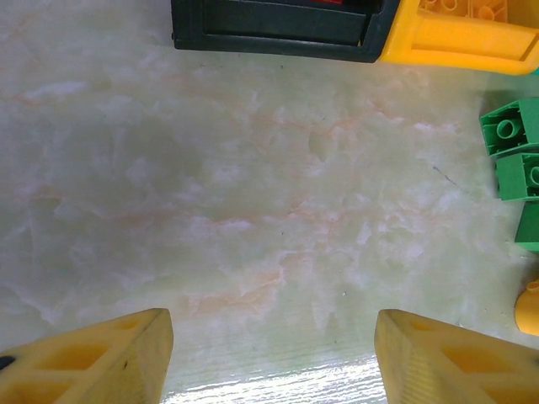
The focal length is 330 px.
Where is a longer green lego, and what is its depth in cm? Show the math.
Position in the image: (509, 128)
Edges: (508, 104), (517, 151)
Span in the image = √((517 − 508)² + (151 − 104)²) = 48 px
Actual span ≈ 3.3 cm
Depth = focal length × actual span ÷ span in the image = 330 × 3.3 ÷ 48 = 22.7 cm
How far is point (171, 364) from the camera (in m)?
0.177
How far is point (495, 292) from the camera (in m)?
0.232
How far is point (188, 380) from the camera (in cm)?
17.7
